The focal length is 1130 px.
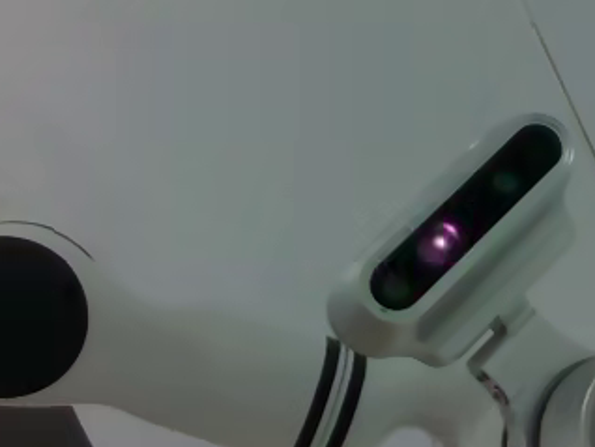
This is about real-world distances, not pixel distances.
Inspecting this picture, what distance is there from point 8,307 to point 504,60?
389 mm

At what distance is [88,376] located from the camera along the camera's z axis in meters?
0.44

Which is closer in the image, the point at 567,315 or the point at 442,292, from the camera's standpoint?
the point at 442,292

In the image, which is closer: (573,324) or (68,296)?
(68,296)

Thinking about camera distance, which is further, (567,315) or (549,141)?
(567,315)

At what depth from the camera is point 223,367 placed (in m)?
0.45

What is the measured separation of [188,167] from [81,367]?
326mm

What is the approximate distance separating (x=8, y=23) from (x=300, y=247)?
0.23 meters

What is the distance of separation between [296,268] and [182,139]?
4.38 inches

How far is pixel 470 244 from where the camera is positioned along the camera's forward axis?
38.7 cm

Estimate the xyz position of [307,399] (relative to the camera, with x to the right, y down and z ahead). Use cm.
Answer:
(0.4, 7.2, 46.3)

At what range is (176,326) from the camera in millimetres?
449

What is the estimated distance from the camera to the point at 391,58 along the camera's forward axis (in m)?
0.72

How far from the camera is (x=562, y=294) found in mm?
717

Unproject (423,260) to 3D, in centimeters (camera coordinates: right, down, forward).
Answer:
(4.3, 1.3, 38.5)

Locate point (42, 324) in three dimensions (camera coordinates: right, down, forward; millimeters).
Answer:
(-93, 37, 430)

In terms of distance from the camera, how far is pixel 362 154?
72.8cm

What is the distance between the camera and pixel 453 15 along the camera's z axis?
71.1 centimetres

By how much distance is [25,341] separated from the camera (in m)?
0.43

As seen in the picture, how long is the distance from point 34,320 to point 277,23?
0.35 meters

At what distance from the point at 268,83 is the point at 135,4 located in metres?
0.10
